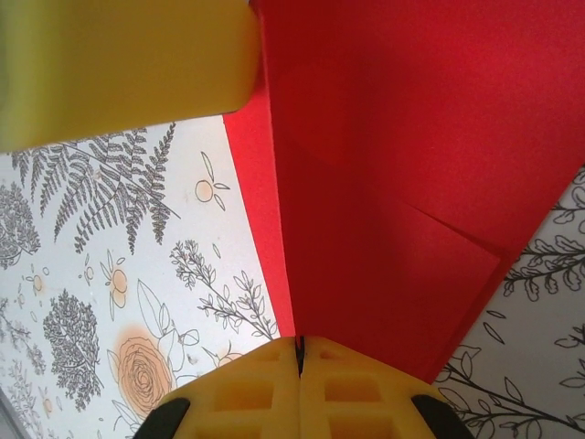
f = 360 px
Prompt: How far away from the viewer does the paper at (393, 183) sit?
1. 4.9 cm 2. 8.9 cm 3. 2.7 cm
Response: 2.

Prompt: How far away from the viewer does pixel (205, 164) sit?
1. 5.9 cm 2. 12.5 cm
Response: 2.

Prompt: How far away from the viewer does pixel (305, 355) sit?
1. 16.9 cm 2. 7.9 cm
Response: 2.

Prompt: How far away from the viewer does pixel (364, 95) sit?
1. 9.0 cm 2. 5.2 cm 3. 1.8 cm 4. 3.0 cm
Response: 1.

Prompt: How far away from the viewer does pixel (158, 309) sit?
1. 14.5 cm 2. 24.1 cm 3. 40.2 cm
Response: 1.

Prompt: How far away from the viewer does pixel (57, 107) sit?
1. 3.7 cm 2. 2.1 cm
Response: 1.

